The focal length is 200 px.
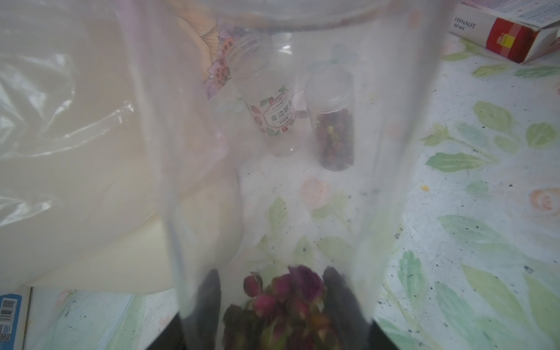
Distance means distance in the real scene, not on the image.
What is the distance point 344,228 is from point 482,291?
125 millimetres

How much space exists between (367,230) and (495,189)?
13.7 centimetres

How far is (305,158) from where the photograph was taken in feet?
1.031

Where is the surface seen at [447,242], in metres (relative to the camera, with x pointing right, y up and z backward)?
(0.178, -0.070, -0.201)

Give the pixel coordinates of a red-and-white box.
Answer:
[512, 27]

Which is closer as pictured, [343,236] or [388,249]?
[388,249]

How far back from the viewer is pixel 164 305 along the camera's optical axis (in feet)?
0.885

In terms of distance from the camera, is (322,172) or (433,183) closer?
(433,183)

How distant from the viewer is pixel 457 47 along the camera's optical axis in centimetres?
33.5

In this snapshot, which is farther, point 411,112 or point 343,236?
point 411,112

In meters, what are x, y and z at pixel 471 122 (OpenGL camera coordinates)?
(0.260, 0.058, -0.258)

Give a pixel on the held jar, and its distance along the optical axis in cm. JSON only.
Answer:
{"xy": [302, 197], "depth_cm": 28.8}

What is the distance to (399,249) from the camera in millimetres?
212

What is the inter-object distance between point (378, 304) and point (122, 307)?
1.149 ft

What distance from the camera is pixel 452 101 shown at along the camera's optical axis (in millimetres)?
284

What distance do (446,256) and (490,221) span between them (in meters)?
0.056

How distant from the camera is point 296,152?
323 mm

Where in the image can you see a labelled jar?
(273, 116)

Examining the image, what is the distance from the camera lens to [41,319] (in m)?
0.337

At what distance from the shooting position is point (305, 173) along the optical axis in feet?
0.999
